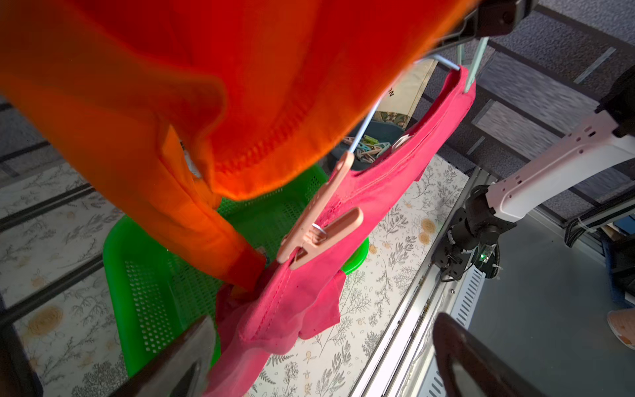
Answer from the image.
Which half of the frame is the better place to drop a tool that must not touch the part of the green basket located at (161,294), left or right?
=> right
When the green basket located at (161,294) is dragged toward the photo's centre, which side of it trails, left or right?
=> left
